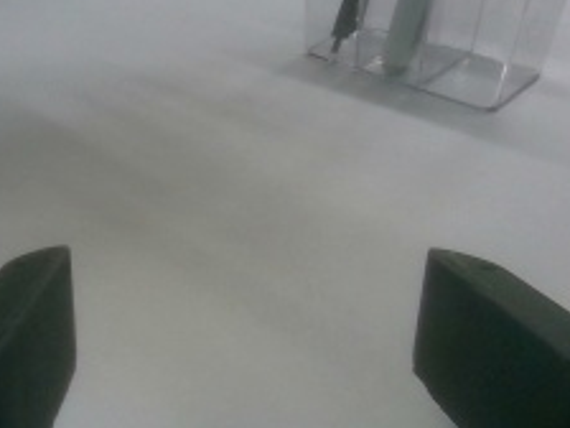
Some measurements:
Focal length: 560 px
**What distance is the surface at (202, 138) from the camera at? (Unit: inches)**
Looks like 11.7in.

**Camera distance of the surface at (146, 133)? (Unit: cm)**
It's about 30.2cm away.

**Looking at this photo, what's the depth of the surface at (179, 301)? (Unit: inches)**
The surface at (179, 301) sits about 8.2in away.

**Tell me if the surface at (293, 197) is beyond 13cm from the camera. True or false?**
True.

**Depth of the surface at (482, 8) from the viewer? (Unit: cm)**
28.2cm from the camera.

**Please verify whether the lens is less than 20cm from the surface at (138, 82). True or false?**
False.

